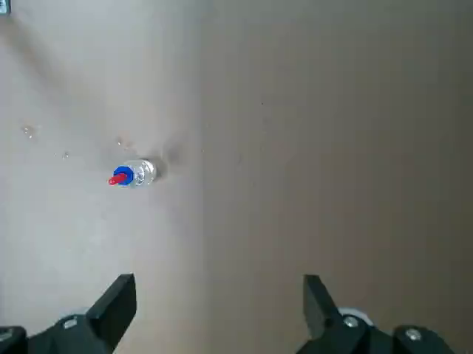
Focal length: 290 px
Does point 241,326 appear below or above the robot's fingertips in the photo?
below

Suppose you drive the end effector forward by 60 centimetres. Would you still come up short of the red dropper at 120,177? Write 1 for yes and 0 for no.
0

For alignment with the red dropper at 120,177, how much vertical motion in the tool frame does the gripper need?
1.5 centimetres up

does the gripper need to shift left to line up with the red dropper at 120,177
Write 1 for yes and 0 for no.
1

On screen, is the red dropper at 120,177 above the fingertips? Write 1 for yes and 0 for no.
1

